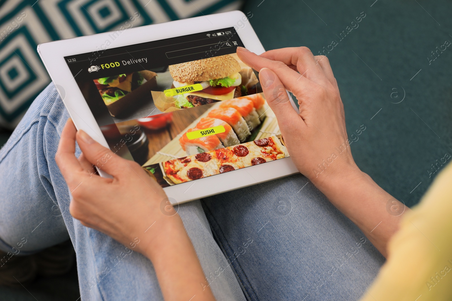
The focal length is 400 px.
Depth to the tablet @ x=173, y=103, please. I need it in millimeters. 384 millimeters
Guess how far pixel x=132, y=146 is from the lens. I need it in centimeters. 35.6 centimeters
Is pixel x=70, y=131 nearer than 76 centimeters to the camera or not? Yes
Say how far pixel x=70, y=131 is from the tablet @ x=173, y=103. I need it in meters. 0.098 meters
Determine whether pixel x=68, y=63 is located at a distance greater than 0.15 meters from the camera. Yes
